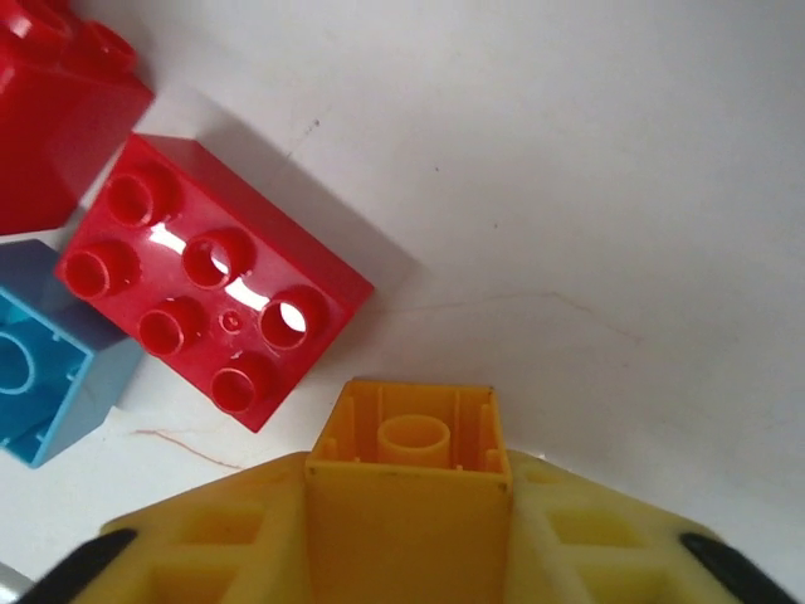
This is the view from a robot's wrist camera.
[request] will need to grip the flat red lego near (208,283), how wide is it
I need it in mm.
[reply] 45 millimetres
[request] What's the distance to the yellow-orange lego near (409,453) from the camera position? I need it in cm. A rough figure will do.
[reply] 8 centimetres
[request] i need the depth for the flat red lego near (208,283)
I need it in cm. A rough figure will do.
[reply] 8 centimetres
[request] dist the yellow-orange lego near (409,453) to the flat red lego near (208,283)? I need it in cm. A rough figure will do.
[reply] 4 centimetres
